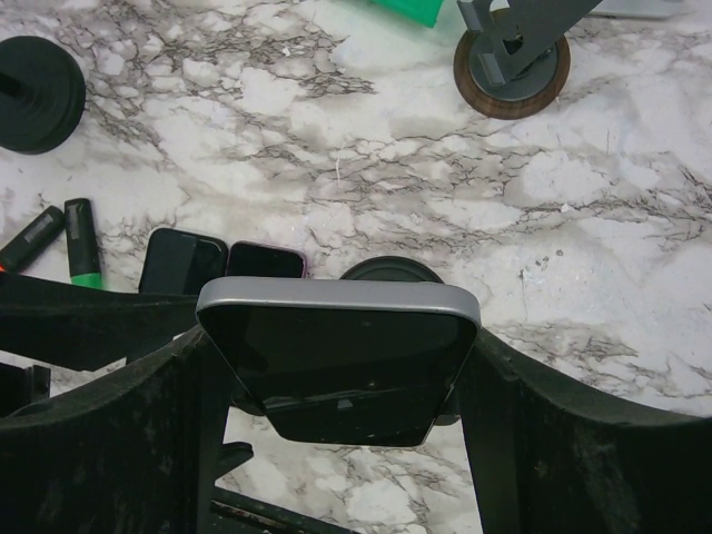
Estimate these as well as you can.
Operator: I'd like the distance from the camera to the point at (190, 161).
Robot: I'd estimate 402 millimetres.
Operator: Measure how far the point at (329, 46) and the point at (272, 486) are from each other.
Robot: Approximately 396 millimetres.
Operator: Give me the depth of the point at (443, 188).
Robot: The point at (443, 188) sits about 371 millimetres away.
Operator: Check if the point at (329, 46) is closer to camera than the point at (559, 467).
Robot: No
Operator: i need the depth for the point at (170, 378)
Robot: 95 millimetres, roughly.
